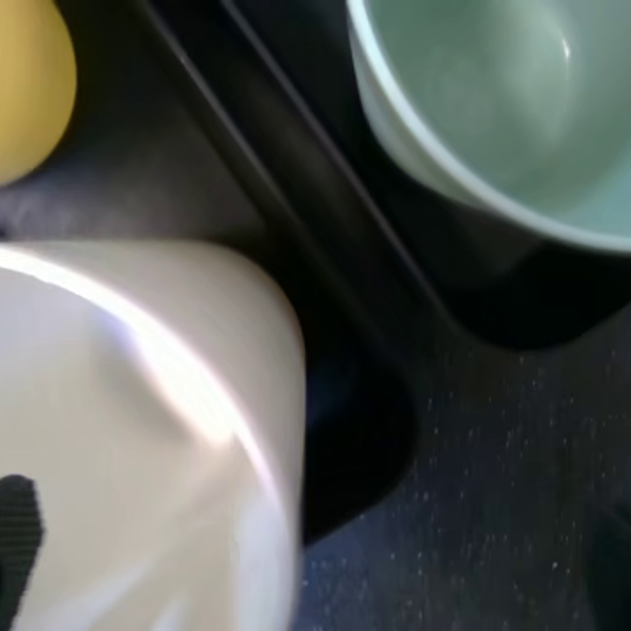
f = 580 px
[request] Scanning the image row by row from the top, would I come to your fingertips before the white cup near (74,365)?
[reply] No
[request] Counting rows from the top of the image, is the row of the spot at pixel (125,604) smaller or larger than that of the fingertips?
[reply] Larger
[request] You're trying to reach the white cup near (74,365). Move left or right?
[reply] Left
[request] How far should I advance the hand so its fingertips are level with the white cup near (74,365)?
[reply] Roughly 2.1 inches
